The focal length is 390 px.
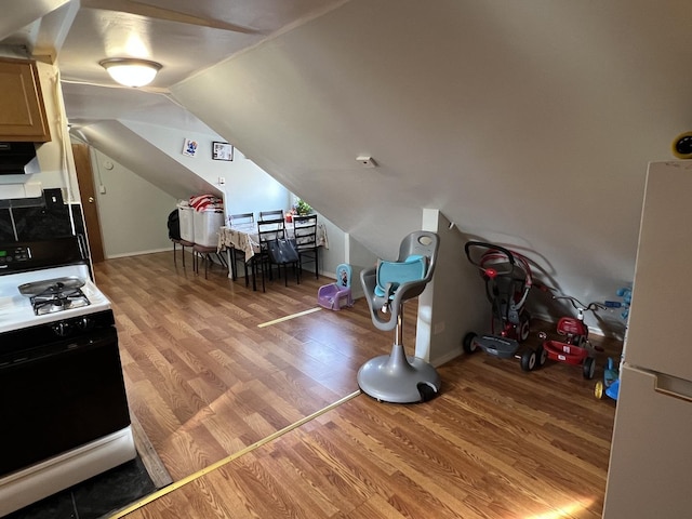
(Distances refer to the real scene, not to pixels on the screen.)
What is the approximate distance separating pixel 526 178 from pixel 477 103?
57 cm

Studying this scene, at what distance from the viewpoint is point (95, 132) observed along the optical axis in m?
5.49

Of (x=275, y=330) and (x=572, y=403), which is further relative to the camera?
(x=275, y=330)

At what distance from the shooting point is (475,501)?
72.1 inches

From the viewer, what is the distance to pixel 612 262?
2535mm

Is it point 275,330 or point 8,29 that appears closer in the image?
point 8,29

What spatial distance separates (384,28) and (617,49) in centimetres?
77

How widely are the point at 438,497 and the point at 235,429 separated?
1.22m

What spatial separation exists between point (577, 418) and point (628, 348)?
4.87 ft

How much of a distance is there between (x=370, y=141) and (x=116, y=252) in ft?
20.6

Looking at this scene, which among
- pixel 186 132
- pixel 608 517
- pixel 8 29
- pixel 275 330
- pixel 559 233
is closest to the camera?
pixel 608 517

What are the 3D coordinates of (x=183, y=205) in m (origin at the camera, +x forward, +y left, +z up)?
(5.93, 2.47, 0.81)

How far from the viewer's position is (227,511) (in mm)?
1788

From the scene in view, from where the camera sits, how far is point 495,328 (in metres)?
3.59

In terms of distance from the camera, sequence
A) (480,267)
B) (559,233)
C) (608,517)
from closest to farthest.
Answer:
(608,517) → (559,233) → (480,267)

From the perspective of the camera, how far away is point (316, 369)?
3045 mm

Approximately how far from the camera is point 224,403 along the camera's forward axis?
2.62 metres

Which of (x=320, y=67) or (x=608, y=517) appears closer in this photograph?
(x=608, y=517)

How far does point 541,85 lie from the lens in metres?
1.40

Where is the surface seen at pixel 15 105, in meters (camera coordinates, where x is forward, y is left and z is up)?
(1.94, 1.63, 0.76)

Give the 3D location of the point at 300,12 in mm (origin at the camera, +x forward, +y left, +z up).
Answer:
(1565, 184, 989)

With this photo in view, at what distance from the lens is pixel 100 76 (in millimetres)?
2668

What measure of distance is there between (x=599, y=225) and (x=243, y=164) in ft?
15.3
